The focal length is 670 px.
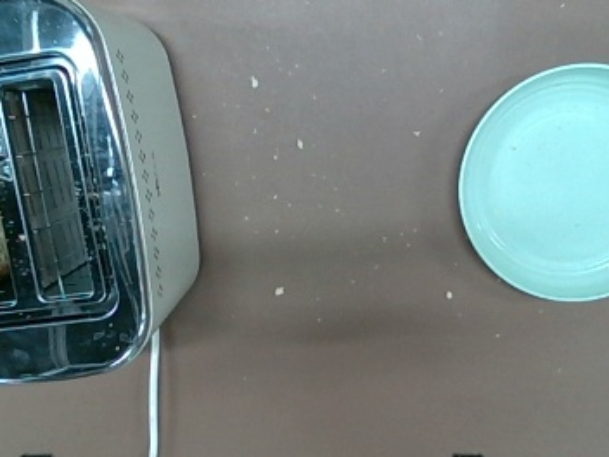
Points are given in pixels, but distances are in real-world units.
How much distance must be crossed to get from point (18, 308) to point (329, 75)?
307 mm

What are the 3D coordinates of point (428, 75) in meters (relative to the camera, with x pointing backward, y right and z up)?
(-0.564, 0.104, 0.129)

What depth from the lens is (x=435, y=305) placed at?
0.602 m

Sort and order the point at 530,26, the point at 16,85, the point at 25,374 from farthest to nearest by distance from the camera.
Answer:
the point at 530,26
the point at 25,374
the point at 16,85

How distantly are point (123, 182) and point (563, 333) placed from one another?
1.347 ft

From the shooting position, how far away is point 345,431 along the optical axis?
63.0 cm

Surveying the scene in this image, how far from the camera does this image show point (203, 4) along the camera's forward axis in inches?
22.07

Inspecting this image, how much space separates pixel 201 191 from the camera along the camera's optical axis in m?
0.591

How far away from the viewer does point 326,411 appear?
2.057 feet

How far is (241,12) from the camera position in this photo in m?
0.560

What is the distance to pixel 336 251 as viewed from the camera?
59.7cm

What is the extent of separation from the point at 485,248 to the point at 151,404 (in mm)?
336

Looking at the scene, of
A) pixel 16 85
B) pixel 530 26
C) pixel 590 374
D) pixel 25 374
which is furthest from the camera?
pixel 590 374

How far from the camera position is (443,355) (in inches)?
24.05

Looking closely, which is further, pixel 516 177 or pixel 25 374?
pixel 516 177

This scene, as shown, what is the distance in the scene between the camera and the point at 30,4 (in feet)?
1.278

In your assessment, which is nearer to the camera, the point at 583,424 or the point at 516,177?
the point at 516,177

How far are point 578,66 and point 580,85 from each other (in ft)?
0.068

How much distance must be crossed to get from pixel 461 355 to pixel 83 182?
37.1 cm

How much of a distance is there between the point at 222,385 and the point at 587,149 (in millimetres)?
384

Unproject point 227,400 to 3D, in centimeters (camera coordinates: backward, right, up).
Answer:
(-63.0, -7.2, -16.1)

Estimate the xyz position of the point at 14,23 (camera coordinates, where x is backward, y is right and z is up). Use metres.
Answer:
(-0.391, -0.172, 0.122)

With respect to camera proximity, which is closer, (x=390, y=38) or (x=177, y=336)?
(x=390, y=38)
